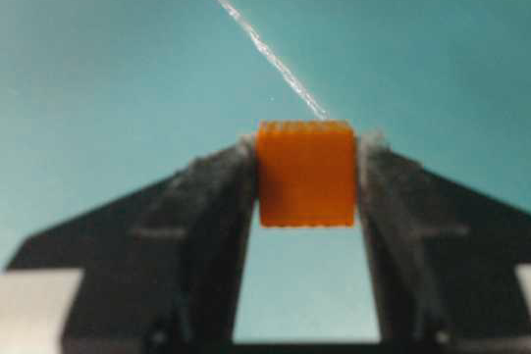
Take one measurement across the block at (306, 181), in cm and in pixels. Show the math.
Actual span ≈ 2.6 cm
Edge pixels: (306, 122), (306, 227)
Apparent span = 227 − 122 = 105 px
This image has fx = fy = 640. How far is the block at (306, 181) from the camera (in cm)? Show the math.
Distance from the camera = focal length × actual span / apparent span = 640 × 2.6 / 105 = 15.8 cm
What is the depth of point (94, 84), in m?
0.358
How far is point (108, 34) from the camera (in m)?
0.362
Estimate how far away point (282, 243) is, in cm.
35.4
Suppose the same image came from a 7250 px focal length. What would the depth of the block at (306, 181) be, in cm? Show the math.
Distance from the camera = focal length × actual span / apparent span = 7250 × 2.6 / 105 = 179.5 cm
